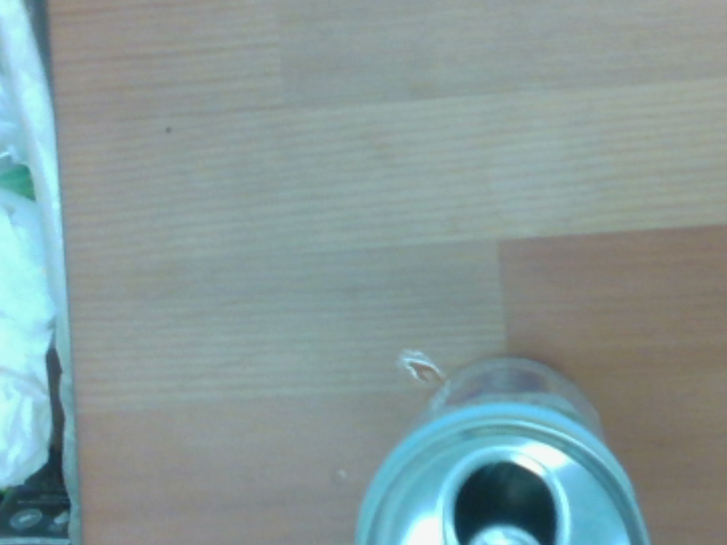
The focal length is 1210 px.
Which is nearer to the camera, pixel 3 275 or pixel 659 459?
pixel 659 459

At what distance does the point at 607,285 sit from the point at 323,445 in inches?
3.86

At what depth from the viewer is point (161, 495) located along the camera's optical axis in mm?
372

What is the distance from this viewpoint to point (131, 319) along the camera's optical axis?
37.5cm

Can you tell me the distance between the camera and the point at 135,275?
375 mm

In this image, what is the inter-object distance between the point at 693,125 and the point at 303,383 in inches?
5.55

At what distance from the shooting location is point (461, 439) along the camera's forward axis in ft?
0.718

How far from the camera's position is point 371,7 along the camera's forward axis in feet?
1.215

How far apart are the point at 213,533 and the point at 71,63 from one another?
0.492 ft

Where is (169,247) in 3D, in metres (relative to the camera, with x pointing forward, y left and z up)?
(0.374, 0.059, 0.008)

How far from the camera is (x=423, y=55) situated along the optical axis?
368mm

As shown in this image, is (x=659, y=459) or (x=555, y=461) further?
(x=659, y=459)

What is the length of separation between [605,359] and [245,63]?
142mm

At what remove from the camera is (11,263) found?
1.831ft

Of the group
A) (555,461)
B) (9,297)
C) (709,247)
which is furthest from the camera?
(9,297)

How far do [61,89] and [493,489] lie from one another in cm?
22.0

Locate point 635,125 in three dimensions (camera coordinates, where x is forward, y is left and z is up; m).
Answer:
(0.361, -0.082, 0.044)

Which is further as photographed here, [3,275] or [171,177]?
[3,275]

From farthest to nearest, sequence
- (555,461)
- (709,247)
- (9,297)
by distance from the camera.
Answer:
1. (9,297)
2. (709,247)
3. (555,461)

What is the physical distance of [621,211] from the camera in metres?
0.361

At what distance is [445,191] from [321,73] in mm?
53

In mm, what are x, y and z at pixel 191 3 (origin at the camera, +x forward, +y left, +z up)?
(376, 53, 83)

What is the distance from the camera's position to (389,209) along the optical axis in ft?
1.207
